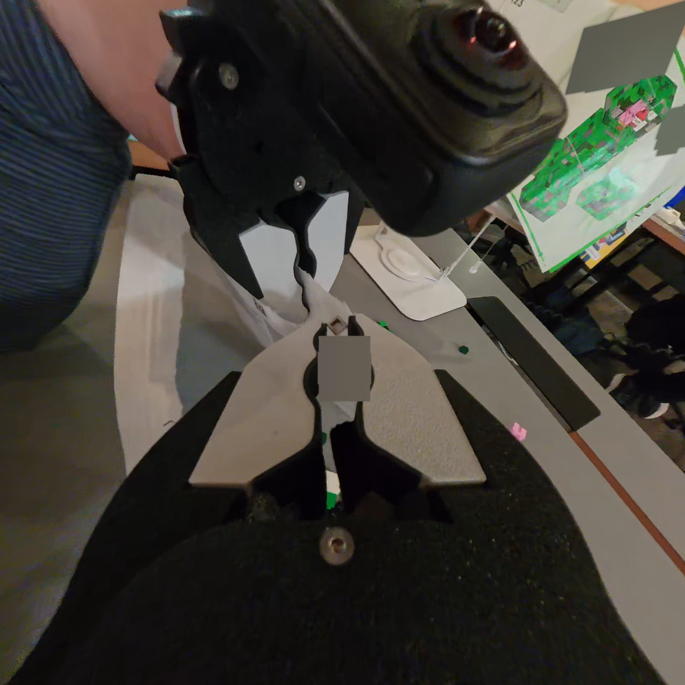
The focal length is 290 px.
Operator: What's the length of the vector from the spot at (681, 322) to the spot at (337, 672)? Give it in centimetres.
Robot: approximately 205.1 centimetres
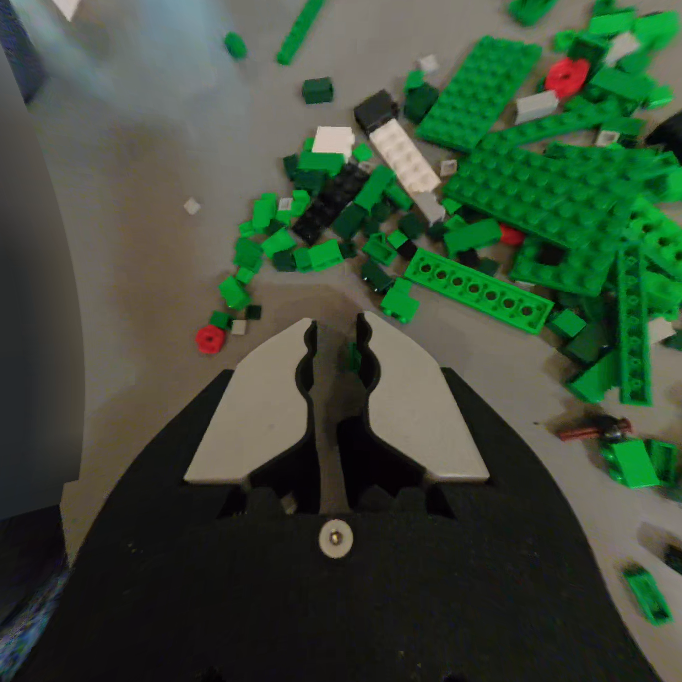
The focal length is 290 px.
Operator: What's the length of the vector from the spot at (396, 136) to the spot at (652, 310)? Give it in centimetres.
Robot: approximately 14.3 centimetres
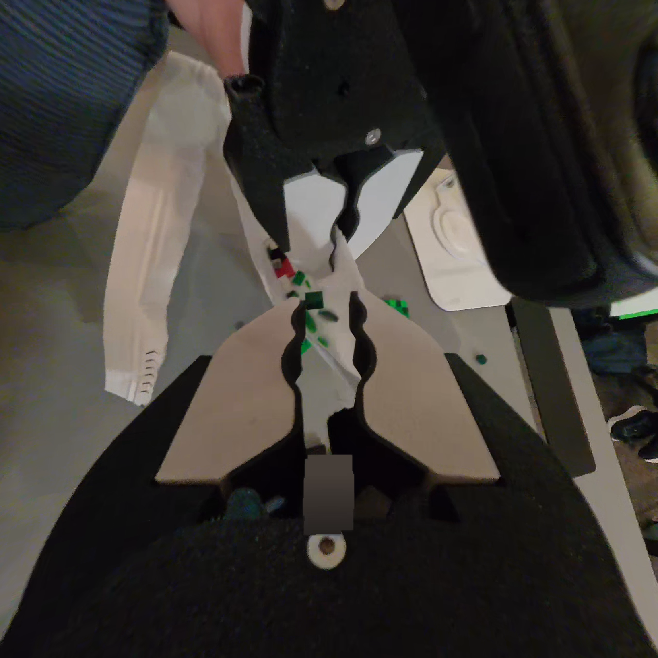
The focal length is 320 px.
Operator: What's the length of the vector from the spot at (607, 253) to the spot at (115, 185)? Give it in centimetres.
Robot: approximately 33.4 centimetres
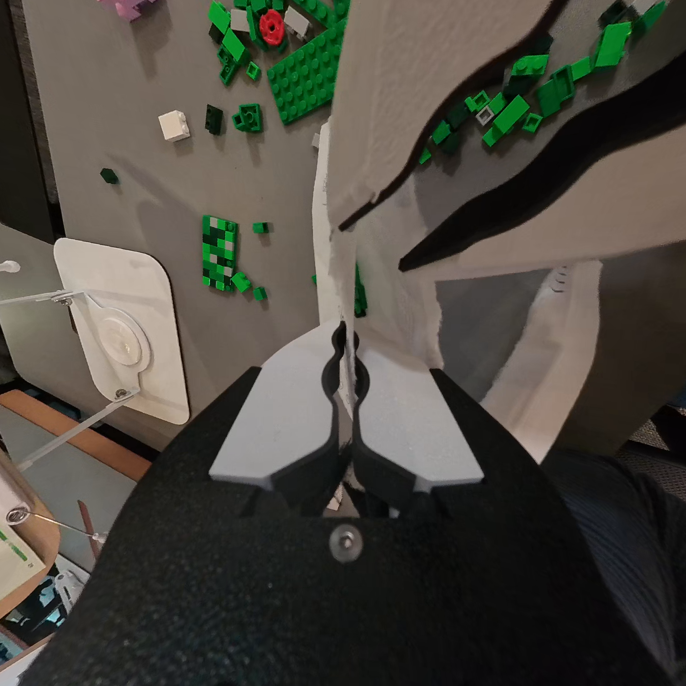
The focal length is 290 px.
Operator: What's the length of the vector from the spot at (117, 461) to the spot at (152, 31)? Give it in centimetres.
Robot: approximately 48.7 centimetres
